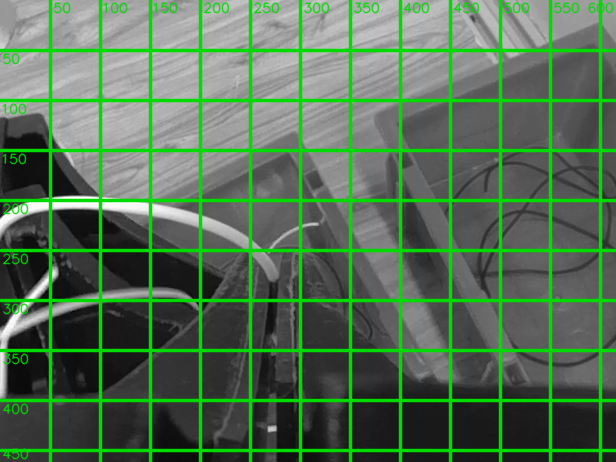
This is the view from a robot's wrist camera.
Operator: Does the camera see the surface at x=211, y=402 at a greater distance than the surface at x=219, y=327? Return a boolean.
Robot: false
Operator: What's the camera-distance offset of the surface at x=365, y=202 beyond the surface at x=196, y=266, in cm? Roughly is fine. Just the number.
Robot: 28
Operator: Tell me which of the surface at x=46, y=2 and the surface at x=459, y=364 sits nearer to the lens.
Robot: surface at x=459, y=364
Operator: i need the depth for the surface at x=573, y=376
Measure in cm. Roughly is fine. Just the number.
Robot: 48
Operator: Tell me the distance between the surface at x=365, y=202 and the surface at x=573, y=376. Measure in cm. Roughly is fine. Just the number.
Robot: 18
